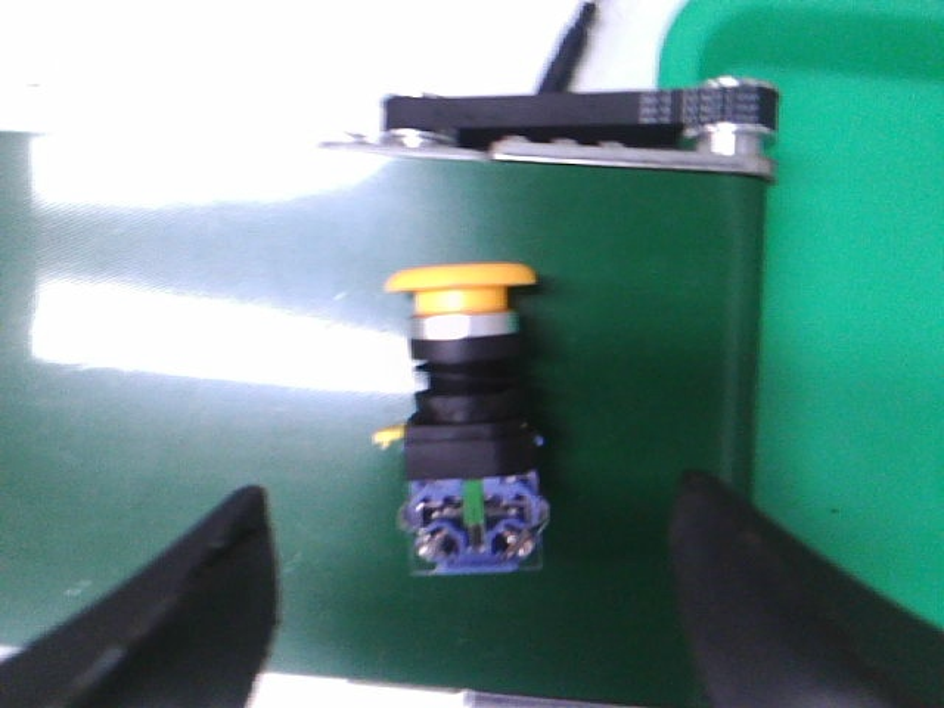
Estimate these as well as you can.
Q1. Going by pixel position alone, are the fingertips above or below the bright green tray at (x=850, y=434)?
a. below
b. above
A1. a

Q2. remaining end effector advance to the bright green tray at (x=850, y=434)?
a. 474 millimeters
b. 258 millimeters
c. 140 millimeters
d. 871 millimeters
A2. c

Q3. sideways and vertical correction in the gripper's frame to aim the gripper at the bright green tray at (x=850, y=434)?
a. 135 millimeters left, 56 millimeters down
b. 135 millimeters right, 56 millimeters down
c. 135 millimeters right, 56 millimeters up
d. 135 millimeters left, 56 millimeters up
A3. b

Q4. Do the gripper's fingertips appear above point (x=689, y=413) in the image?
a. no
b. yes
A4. a

